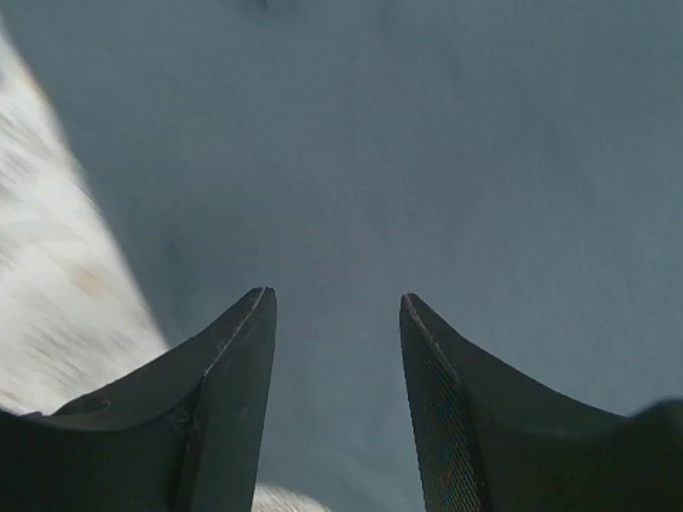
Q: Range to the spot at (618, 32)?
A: 29 centimetres.
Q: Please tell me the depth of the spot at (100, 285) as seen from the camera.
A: 28 centimetres.
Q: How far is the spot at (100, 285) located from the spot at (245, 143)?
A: 10 centimetres.
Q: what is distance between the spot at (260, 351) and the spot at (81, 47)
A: 21 centimetres.
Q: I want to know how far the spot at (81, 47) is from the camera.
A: 26 centimetres.
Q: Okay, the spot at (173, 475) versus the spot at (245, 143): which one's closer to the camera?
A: The spot at (173, 475).
